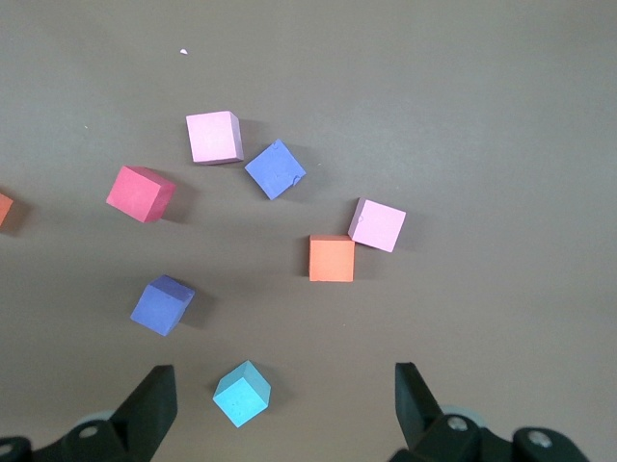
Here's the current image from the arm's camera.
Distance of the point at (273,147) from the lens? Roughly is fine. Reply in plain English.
That's 50cm.
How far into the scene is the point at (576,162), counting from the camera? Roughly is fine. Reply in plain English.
Roughly 56cm from the viewpoint.
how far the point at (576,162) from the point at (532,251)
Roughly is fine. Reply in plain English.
Somewhere around 15cm.
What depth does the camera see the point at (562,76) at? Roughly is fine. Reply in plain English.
Roughly 54cm from the viewpoint.
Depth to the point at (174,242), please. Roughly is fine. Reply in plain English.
The camera is 58cm from the point at (174,242).
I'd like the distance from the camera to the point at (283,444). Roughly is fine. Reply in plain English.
Its depth is about 63cm.
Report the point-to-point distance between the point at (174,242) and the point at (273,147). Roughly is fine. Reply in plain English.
approx 22cm
